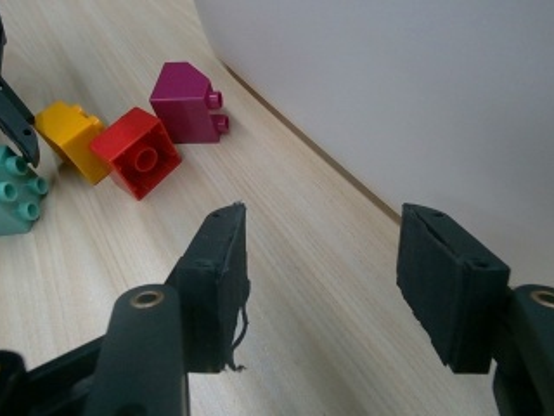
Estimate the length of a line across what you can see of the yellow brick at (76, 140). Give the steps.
Physical size ≈ 2.5 cm
Edges: (61, 156), (97, 119)
Size in pixels = √((97 − 61)² + (156 − 119)²) = 52 px
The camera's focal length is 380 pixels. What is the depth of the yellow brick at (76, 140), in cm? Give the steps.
Distance = focal length × physical size / size in pixels = 380 × 2.5 / 52 = 18.3 cm
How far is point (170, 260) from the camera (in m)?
0.172
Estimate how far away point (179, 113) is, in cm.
19.4
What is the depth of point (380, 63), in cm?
11.7
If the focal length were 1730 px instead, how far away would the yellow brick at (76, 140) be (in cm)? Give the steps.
Distance = focal length × physical size / size in pixels = 1730 × 2.5 / 52 = 83.2 cm
